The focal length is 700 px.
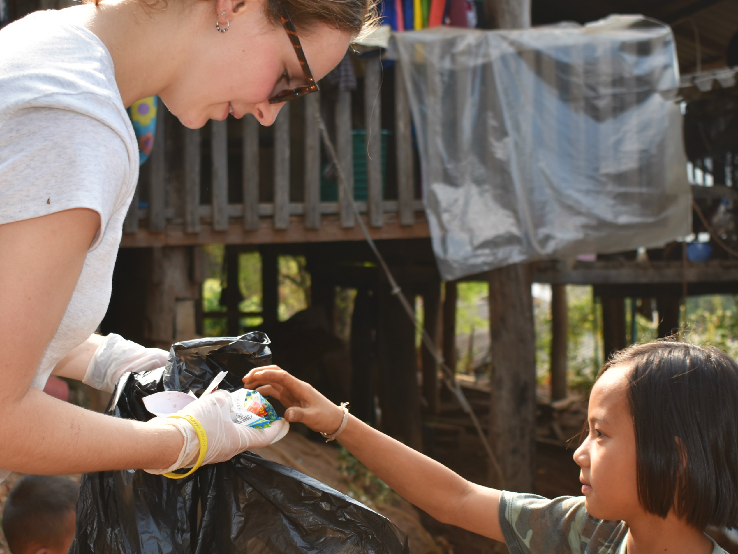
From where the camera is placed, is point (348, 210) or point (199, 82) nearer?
point (199, 82)

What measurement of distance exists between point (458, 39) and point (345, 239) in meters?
1.50

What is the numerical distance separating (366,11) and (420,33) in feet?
11.9

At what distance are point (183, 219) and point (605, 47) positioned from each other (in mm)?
2984

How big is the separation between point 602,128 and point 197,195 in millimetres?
2708

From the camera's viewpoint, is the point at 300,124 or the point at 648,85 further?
the point at 300,124

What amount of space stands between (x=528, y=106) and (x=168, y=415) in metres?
3.99

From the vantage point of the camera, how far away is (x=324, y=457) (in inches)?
228

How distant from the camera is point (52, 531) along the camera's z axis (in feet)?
6.71

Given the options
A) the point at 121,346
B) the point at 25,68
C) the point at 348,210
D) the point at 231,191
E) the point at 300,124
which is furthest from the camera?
the point at 231,191

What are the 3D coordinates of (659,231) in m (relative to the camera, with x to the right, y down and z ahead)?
(2.01, -0.31, 4.83)

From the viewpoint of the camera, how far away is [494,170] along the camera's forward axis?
4613 millimetres

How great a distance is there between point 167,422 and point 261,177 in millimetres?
5860

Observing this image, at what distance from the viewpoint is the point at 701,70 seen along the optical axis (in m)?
7.88

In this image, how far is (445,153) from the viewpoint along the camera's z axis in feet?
15.1

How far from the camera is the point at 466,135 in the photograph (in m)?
4.60

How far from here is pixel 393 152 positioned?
503 cm

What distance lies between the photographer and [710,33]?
7.09 m

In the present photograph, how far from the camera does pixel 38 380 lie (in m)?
0.96

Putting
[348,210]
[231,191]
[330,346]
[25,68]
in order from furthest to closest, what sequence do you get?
[330,346]
[231,191]
[348,210]
[25,68]

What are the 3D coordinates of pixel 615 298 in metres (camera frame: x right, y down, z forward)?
(3.41, 0.29, 9.69)

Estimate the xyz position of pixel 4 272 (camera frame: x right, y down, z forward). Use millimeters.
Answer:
(-377, -5, 714)

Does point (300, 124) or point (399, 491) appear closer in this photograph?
point (399, 491)
